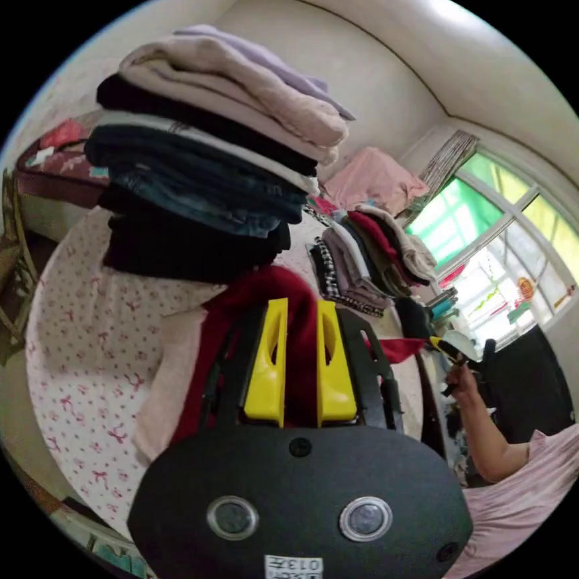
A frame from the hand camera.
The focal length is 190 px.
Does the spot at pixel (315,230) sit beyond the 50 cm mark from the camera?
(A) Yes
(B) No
(A)
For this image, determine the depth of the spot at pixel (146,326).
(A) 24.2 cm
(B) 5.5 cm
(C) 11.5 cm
(A)
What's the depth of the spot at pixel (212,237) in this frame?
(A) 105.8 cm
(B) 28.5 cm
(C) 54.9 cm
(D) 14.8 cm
(B)
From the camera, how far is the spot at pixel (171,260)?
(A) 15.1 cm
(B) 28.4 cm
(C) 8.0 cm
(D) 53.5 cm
(B)
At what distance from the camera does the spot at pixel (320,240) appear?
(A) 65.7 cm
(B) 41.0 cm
(A)
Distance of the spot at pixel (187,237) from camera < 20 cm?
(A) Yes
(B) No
(B)
